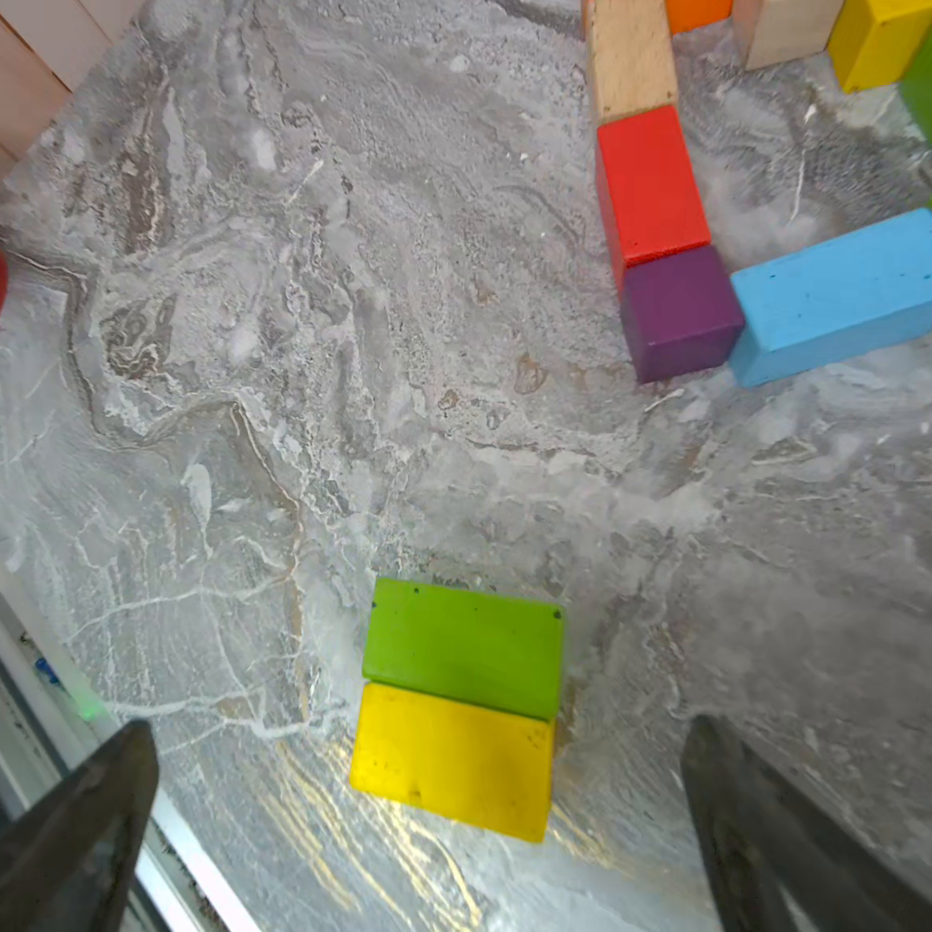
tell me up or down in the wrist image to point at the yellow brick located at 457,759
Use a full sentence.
For the fingers to point right at the yellow brick located at 457,759, the wrist-cam view says move down.

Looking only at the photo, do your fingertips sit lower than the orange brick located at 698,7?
Yes.

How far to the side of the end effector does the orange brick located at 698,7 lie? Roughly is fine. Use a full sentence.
To line the gripper up with the orange brick located at 698,7, it needs to move 11 centimeters to the right.

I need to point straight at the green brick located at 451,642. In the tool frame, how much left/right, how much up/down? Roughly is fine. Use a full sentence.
The in-plane displacement from the gripper axis to the green brick located at 451,642 amounts to 1 centimeter to the right and 4 centimeters down.

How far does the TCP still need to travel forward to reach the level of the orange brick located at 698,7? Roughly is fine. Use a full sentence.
The axial distance from the jaws to the orange brick located at 698,7 is 22 centimeters.

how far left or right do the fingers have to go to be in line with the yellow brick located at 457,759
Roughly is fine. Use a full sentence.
The side-to-side move that centers the gripper on the yellow brick located at 457,759 is 1 centimeter to the right.

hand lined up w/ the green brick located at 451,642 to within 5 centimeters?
yes

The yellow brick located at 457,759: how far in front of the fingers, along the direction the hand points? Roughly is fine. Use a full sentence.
For the fingertips to be even with the yellow brick located at 457,759, the arm must advance 4 centimeters.

